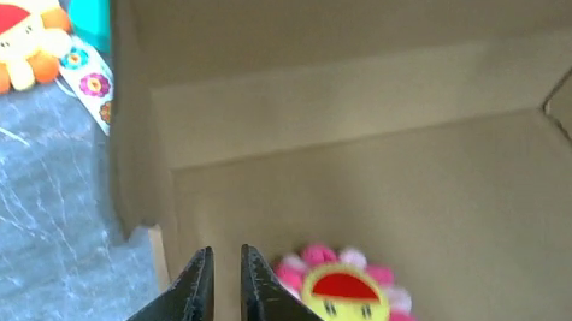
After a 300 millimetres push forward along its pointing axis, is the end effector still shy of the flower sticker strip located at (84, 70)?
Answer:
no
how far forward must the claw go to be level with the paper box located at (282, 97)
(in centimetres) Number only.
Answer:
10.4
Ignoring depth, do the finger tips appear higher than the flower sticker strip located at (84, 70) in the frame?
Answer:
no
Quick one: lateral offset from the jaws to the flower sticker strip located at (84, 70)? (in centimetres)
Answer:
8.6 to the left
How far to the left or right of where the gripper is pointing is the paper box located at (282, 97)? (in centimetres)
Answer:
2.6 to the right
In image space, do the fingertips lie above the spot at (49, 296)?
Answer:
yes
